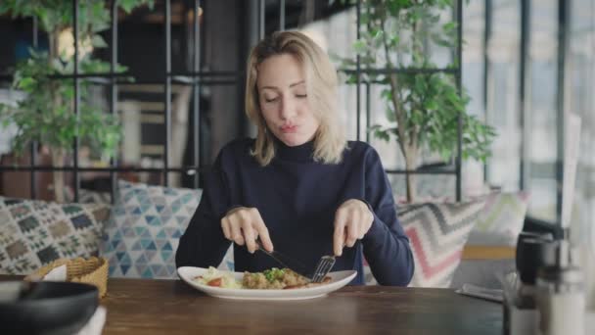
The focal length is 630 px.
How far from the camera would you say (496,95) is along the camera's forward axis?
461 cm

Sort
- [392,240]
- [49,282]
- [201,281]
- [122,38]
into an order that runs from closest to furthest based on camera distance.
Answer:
[49,282], [201,281], [392,240], [122,38]

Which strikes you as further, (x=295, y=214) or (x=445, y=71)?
(x=445, y=71)

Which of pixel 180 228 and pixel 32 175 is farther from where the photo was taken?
pixel 32 175

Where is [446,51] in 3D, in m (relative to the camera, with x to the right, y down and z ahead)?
(1.26, -0.98, 5.27)

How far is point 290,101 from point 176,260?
495mm

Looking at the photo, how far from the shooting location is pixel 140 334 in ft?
3.07

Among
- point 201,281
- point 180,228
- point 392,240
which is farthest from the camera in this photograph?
point 180,228

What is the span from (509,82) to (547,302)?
4.06m

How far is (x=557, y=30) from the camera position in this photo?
3059 millimetres

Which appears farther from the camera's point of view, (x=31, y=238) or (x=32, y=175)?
(x=32, y=175)

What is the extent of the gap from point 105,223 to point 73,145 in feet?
2.02

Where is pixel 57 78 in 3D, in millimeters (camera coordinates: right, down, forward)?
(-1085, -400, 2826)

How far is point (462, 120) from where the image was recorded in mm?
2568

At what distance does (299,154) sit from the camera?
1.71 meters

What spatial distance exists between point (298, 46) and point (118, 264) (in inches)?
44.9

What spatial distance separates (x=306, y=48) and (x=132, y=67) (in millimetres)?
8842

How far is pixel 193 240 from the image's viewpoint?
5.08 ft

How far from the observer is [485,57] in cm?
430

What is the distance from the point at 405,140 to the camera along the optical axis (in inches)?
104

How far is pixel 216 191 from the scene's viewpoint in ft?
5.69

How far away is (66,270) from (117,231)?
1.21 meters

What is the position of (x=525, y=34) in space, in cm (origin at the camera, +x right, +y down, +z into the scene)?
(123, -71, 337)
